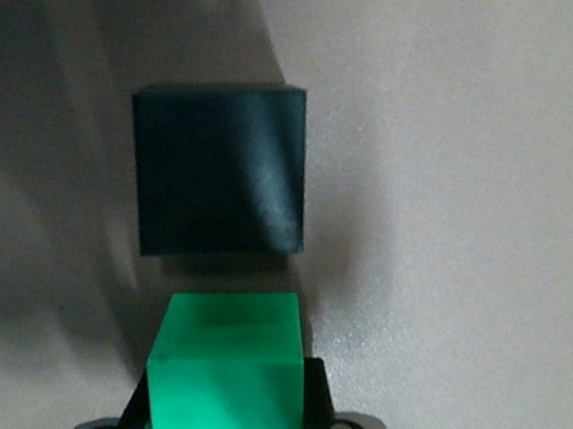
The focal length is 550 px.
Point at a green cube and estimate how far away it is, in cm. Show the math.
Pixel: (228, 360)
Endpoints: (149, 392), (303, 392)
Apparent size = 303 - 149 = 154 px
Actual size ≈ 3.5 cm
Depth = focal length * actual size / apparent size = 550 * 3.5 / 154 = 12.5 cm
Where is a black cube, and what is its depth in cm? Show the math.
Pixel: (218, 147)
Endpoints: (219, 85), (219, 252)
Apparent size = 252 - 85 = 167 px
Actual size ≈ 3.6 cm
Depth = focal length * actual size / apparent size = 550 * 3.6 / 167 = 11.9 cm
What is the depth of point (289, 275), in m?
0.158
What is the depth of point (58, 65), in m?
0.140
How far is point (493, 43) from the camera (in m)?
0.149
